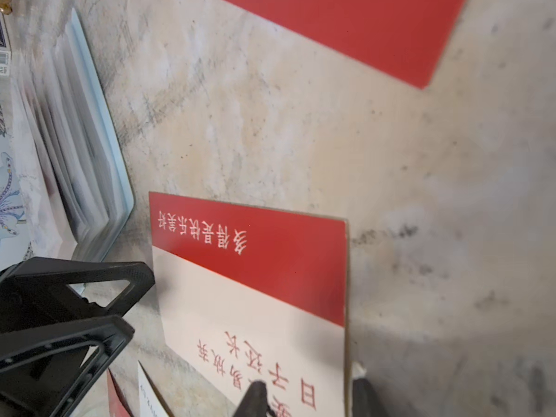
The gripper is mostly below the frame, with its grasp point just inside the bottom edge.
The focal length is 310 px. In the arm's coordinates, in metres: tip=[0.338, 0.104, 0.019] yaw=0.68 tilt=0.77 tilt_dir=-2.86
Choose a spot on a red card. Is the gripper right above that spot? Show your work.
Red card: at (376, 7)
Where the gripper would land: (332, 385)
Error right in the picture ~ 0.012 m
Error up in the picture ~ 0.101 m
Picture right, in the arm's axes = (cos(yaw), sin(yaw)) = (cos(0.68), sin(0.68)) = (0.778, 0.629)
Picture up, in the arm's axes = (-sin(yaw), cos(yaw)) = (-0.629, 0.778)
Move = error right * picture right + error up * picture up = 0.012 * (0.778, 0.629) + 0.101 * (-0.629, 0.778) = (-0.054, 0.086) m
Goal = tip + move = (0.338, 0.104) + (-0.054, 0.086) = (0.284, 0.190) m
Length of the move = sqrt((-0.054)**2 + 0.086**2) = 0.102 m
Lined up (within 0.02 m)? 0.102 >= 0.02, so no
